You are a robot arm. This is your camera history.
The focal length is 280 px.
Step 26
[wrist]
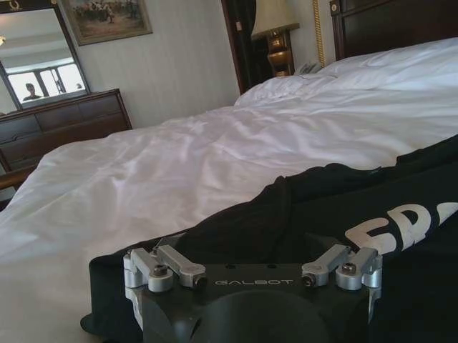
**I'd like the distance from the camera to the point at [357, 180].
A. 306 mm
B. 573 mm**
A

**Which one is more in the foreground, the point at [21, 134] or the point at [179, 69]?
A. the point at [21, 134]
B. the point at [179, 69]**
A

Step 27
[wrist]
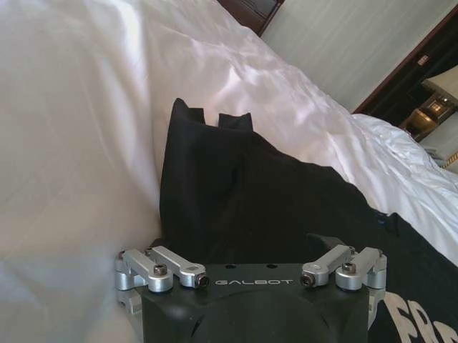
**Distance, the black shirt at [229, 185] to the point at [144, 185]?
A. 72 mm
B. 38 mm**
A

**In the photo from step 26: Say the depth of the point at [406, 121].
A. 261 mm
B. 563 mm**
B

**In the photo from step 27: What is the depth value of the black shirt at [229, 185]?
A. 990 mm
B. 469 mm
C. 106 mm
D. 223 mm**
D

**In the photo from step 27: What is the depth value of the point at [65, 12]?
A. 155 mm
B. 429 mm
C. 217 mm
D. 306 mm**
C

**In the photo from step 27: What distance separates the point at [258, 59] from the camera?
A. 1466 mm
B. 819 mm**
B

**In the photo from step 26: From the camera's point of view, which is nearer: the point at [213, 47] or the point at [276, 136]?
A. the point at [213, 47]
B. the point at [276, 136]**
B

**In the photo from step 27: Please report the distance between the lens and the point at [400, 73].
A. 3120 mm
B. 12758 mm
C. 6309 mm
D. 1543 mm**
A

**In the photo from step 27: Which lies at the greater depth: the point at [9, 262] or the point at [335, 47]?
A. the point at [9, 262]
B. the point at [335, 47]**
B

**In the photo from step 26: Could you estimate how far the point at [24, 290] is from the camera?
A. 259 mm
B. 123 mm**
A

